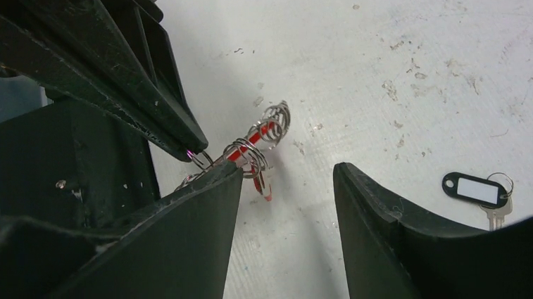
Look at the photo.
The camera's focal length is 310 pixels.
Q: Looking at the image, is the small key at 496,214 situated on the gripper's left or right? Tell me briefly.
A: The small key at 496,214? right.
Q: What is the depth value of the small key at 496,214, in centimetres? Answer in a sentence.
A: I'd say 23.9 centimetres.
